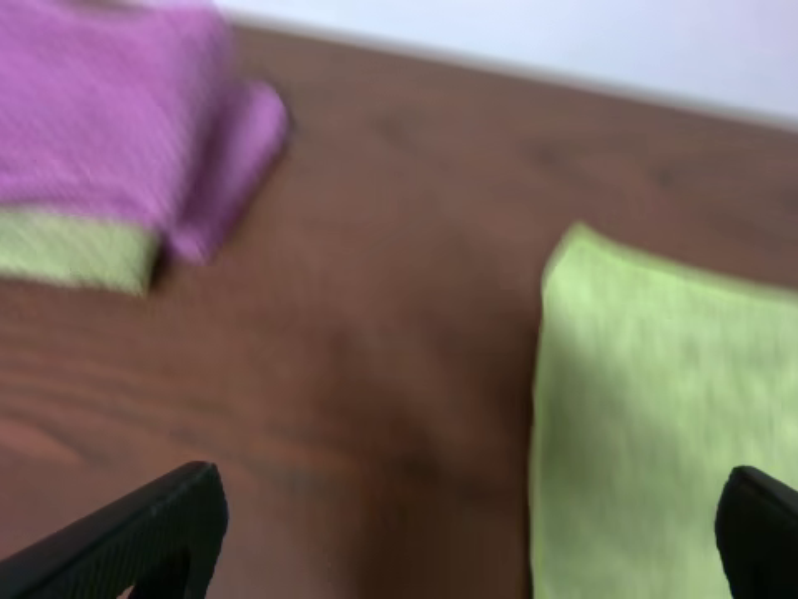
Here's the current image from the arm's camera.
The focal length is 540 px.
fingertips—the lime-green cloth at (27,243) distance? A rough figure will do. About 25 cm straight-line.
